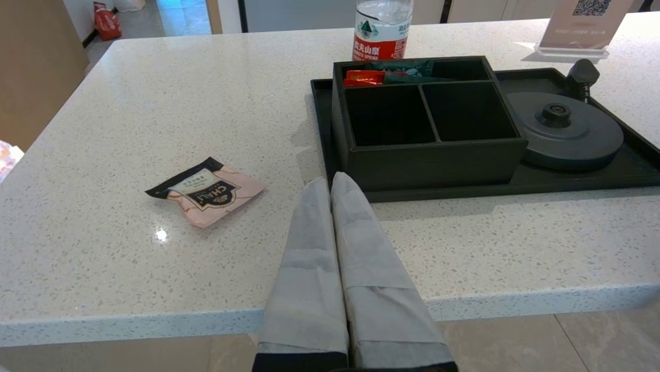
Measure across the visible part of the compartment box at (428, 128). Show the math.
Actual span ≈ 9.9 cm
Edges: (427, 83), (431, 186)
Span in the image = √((431 - 427)² + (186 - 83)²) = 103 px
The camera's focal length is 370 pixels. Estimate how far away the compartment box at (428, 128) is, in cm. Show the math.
Depth = focal length · actual span / span in the image = 370 · 9.9 / 103 = 35.6 cm
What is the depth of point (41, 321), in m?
0.29
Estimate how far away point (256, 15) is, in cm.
172.5
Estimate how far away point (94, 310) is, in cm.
29.7
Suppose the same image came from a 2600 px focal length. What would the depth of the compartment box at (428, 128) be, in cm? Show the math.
Depth = focal length · actual span / span in the image = 2600 · 9.9 / 103 = 249.9 cm
